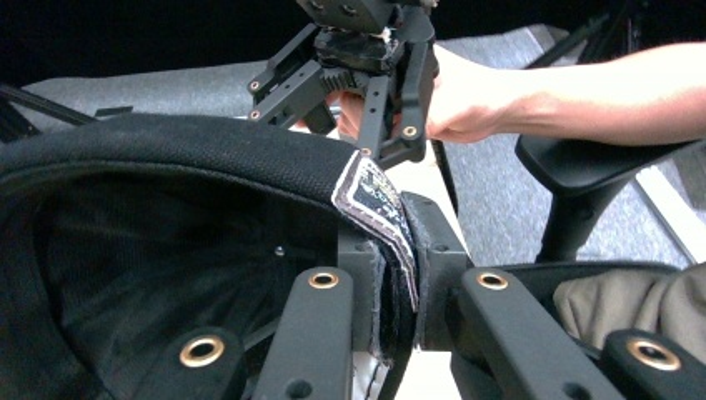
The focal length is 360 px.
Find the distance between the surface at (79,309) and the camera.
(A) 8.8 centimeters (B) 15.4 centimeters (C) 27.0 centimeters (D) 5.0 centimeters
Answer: B
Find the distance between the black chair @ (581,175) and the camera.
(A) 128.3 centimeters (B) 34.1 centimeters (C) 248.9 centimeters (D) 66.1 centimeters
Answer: B
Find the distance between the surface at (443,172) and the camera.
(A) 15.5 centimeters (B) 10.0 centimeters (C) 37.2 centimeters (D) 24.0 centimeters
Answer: C
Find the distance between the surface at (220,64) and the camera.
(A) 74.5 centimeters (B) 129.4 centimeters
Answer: B
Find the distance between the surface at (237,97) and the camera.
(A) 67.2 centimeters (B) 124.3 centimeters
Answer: B
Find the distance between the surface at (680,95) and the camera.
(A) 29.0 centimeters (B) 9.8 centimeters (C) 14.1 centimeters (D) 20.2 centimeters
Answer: A
